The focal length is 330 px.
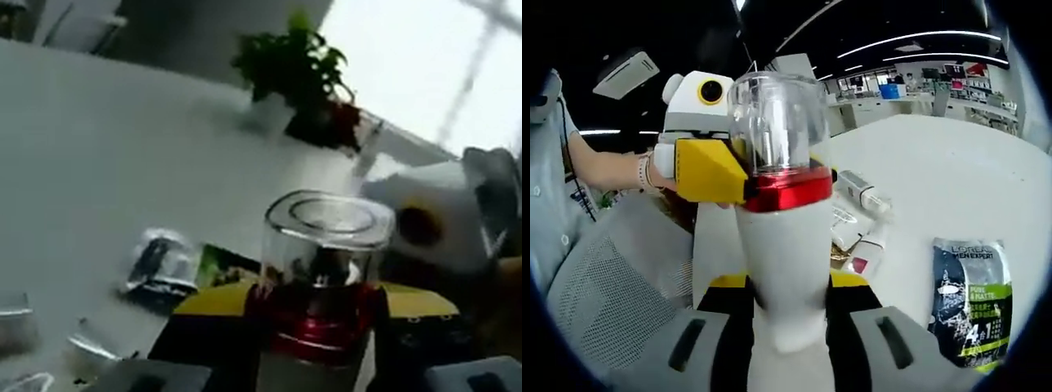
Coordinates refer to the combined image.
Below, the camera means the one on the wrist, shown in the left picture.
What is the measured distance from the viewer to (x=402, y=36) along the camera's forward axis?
6.350 feet

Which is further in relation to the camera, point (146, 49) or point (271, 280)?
point (146, 49)

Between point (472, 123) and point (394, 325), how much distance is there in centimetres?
229.2

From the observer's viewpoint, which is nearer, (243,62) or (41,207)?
(41,207)

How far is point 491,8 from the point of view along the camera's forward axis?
1.612 meters

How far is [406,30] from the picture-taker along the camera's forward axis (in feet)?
6.275

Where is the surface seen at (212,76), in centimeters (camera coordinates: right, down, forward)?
(-40.3, -93.6, 250.1)

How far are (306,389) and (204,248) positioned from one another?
250mm

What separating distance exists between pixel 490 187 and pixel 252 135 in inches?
30.43

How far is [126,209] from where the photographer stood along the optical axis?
13.71 inches

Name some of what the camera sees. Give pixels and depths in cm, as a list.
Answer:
- dark sachet (160, 266): 28.8 cm

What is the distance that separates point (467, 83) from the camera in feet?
5.942

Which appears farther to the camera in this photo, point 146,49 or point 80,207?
point 146,49

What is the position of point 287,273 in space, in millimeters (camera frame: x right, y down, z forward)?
(8, 24, 98)

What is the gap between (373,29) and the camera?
2.004m

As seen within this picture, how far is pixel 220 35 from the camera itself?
94.71 inches

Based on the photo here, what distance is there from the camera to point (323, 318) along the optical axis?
3.82 inches

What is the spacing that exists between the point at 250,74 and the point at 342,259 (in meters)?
0.897
